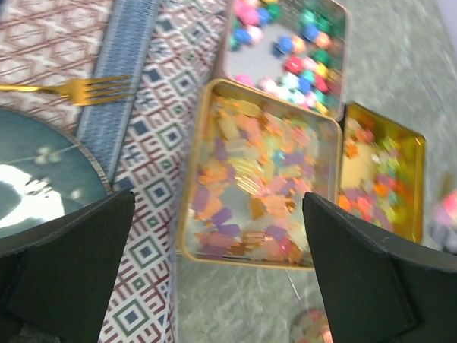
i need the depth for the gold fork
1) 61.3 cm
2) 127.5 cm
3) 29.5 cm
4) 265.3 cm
3) 29.5 cm
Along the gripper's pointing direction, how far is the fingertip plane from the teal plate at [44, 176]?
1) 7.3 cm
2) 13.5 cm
1) 7.3 cm
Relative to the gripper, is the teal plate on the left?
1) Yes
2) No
1) Yes
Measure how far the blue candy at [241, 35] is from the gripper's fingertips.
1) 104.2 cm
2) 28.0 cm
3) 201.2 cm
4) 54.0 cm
2) 28.0 cm
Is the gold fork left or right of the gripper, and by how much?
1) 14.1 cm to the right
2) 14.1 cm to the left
2) 14.1 cm to the left
